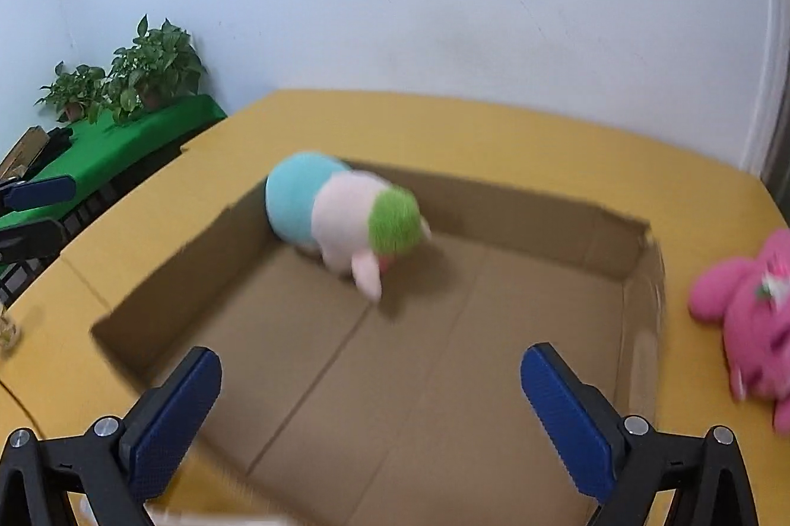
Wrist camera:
> Turn the picture a quarter turn counterclockwise: would the potted plant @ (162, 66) be below or above the plush toy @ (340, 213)?
below
> If the frame were rotated by one half-turn, where would the potted plant sit relative to the plush toy, right or left?
right
> In a depth map coloured red for near and blue for far, would the plush toy be redder than the potted plant?
yes
> Applying a synthetic depth-of-field filter focused right near the lens, which would lose less detail, the plush toy or the potted plant?
the plush toy
